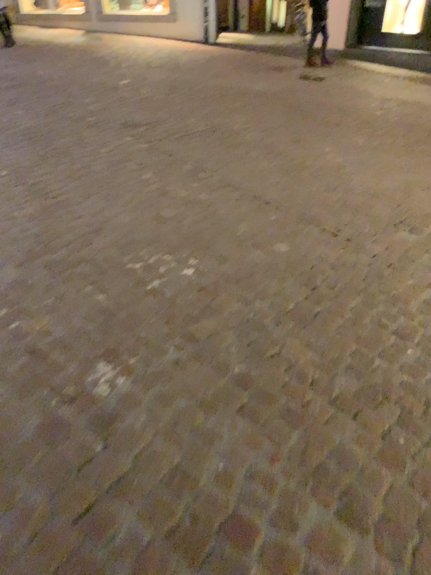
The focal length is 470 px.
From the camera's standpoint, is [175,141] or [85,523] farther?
[175,141]

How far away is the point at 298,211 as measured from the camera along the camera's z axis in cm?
343

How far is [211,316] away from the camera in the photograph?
2.17 metres

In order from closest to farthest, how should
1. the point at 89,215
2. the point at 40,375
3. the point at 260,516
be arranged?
the point at 260,516
the point at 40,375
the point at 89,215

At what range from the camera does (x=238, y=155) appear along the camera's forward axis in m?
4.43

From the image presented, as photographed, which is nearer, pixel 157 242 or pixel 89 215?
pixel 157 242

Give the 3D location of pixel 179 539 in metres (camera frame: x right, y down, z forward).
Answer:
(-0.09, 0.68, 1.25)

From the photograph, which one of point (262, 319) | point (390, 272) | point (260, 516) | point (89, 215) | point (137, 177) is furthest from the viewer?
point (137, 177)

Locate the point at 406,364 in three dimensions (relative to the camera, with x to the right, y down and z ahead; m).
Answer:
(0.82, 0.35, 2.02)

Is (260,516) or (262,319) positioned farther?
(262,319)

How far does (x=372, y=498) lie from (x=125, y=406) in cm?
84

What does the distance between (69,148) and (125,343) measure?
273cm

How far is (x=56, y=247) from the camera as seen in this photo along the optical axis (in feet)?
8.51

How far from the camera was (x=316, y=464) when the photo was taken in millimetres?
1509

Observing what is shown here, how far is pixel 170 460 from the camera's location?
147 centimetres

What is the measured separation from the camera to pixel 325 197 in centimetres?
374

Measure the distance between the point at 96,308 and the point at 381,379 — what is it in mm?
1260

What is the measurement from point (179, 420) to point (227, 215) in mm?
1841

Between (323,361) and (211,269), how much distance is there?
842 mm

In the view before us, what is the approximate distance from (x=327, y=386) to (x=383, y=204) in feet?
7.69

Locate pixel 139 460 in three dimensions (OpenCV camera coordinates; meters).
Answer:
(-0.23, 0.55, 1.46)

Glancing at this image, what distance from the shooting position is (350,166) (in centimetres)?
454

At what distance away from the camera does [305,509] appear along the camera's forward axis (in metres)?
1.37
